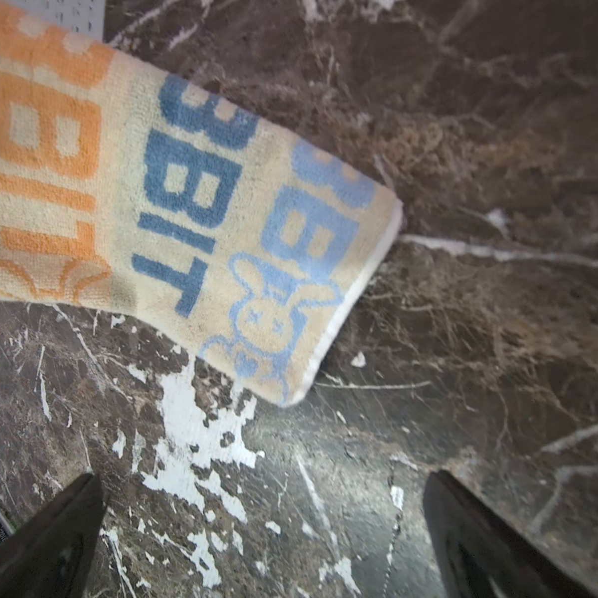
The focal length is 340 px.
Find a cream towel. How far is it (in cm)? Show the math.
Location: (106, 190)
Endpoints: (41, 302), (110, 48)
Apparent span = sqrt((110 - 41)^2 + (302 - 48)^2) = 263 px
Physical span ≈ 11.8 cm
Distance = focal length * physical span / apparent span = 340 * 11.8 / 263 = 15.3 cm
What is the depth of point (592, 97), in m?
0.133
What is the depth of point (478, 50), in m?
0.152
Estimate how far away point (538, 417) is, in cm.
14.4
